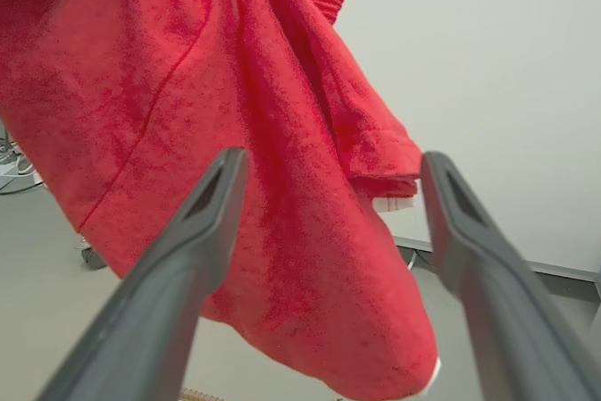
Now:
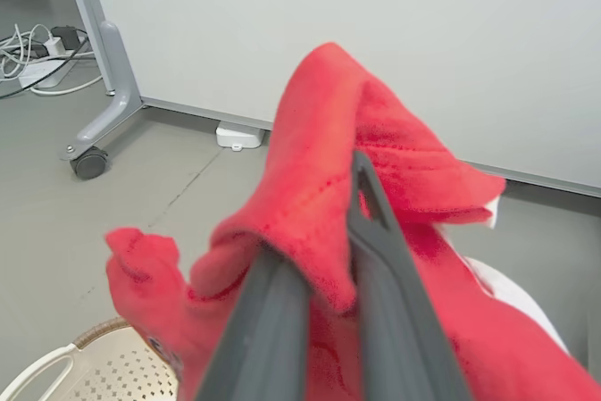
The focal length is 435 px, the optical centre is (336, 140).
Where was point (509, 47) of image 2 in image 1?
[486, 143]
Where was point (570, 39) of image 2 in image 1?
[536, 136]
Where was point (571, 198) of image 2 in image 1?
[556, 283]
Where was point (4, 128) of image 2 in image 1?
[17, 220]
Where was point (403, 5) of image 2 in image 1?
[394, 109]
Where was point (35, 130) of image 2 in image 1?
[47, 223]
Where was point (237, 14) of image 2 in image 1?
hidden
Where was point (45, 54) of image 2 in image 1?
hidden
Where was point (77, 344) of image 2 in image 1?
out of view
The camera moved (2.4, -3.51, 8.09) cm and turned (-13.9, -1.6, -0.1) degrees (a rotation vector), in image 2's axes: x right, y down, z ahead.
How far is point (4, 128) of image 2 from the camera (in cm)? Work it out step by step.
Match in image 1: (17, 220)
Lens distortion: too large to triangulate
Estimated depth ≈ 96.7 cm
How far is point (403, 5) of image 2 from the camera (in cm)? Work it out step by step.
Match in image 1: (394, 109)
Lens distortion: small
Without the rotation = (394, 109) rotated by (13.9, 1.6, 0.1) degrees = (410, -1)
Disparity in x = 410 − 403 = 7 px, too small to triangulate
Estimated depth ≈ 62.0 cm
